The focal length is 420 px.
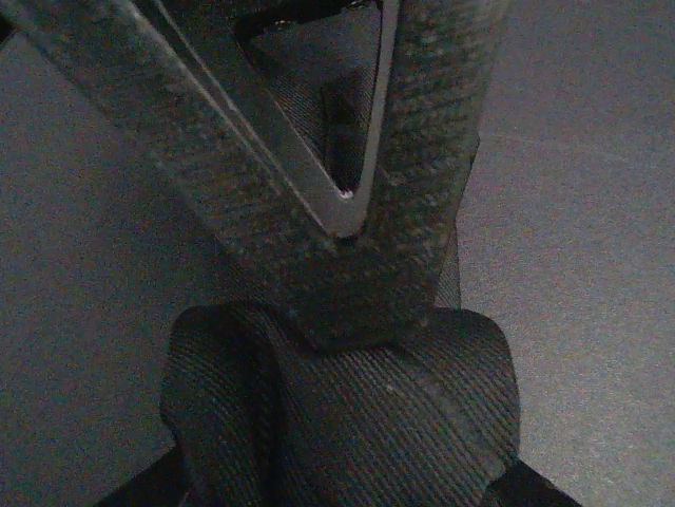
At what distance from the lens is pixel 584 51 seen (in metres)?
0.134

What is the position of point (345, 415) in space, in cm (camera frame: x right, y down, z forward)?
(0.1, 2.0, 5.2)

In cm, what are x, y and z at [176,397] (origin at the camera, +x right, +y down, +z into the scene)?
(-2.2, 1.9, 5.6)

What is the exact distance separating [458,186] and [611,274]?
0.271 ft

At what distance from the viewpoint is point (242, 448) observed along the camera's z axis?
2.02 inches

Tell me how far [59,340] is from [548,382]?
12.3 centimetres

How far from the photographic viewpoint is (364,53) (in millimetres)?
137

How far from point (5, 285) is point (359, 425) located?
4.50 inches

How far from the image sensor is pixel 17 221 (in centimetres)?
12.1

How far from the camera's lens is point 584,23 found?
0.138 meters

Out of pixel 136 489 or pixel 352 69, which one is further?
pixel 352 69

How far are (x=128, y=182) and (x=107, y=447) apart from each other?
0.240 ft

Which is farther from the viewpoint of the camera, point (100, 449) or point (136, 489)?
point (100, 449)

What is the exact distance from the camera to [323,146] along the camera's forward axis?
0.319ft

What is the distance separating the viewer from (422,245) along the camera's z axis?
4.9cm

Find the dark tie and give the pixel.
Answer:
(359, 423)

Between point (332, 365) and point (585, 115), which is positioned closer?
point (332, 365)

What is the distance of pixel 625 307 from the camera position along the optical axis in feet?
0.337
